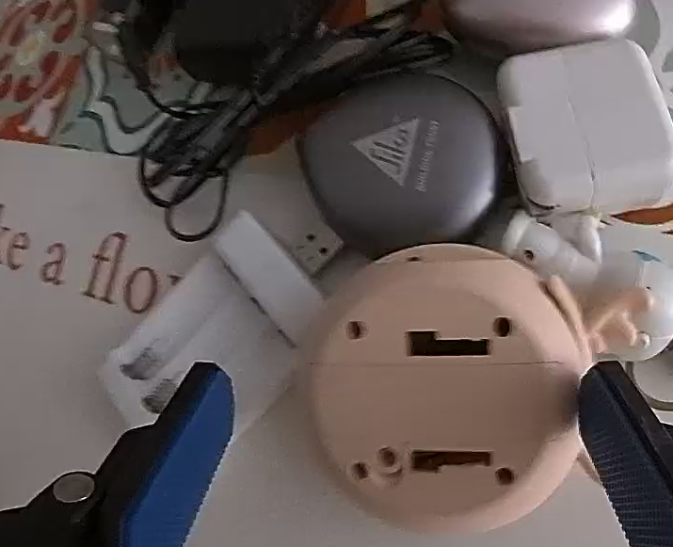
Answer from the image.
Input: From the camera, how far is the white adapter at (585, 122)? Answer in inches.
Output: That's 5.2 inches.
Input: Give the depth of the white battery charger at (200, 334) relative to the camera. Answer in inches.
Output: Somewhere near 7.2 inches.
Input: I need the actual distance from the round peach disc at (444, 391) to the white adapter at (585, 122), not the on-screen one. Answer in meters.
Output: Somewhere around 0.075 meters.
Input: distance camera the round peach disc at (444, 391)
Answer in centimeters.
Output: Its depth is about 12.3 centimeters.
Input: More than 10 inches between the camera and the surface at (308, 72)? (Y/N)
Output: N.
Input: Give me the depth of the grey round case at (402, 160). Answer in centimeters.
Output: I'd say 14.7 centimeters.
